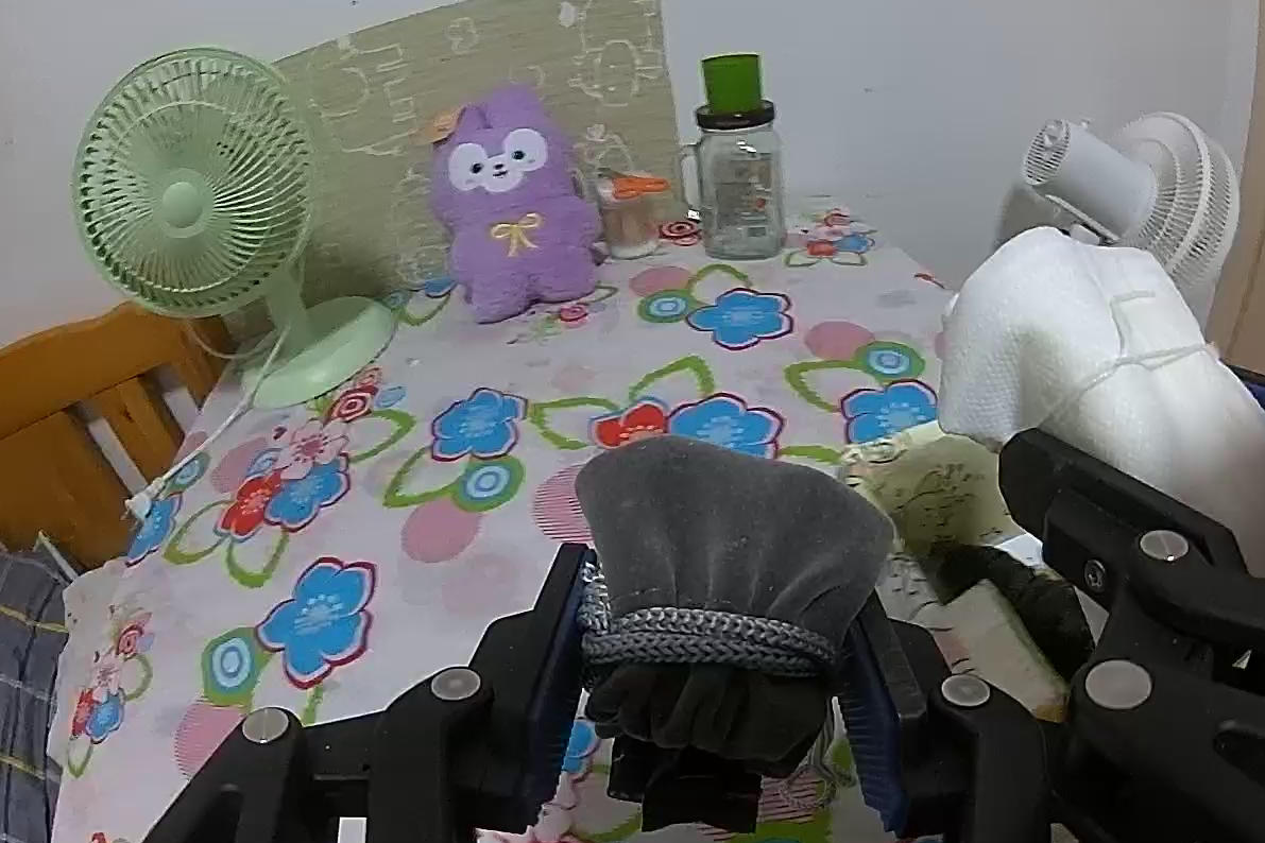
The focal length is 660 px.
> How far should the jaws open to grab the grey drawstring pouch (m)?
About 0.04 m.
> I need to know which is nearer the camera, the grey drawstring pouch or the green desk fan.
The nearer one is the grey drawstring pouch.
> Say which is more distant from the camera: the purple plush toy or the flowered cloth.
I'd go with the purple plush toy.
